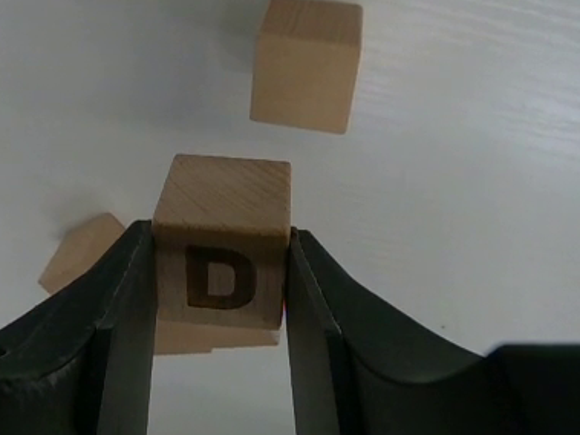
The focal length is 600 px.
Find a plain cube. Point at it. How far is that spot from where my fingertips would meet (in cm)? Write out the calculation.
Where the fingertips would meet: at (218, 234), depth ≈ 14.9 cm
Plain cube: at (308, 43), depth ≈ 16.6 cm
Forward = object depth - fingertip depth = 16.6 - 14.9 = 1.7 cm
Right of the fingertips ≈ 2.4 cm
Down from the fingertips ≈ -5.0 cm
Distance = sqrt(forward^2 + right^2 + down^2) = sqrt(1.7^2 + 2.4^2 + (-5.0)^2) = 5.8 cm
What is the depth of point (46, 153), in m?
0.247
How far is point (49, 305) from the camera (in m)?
0.091
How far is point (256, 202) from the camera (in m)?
0.138
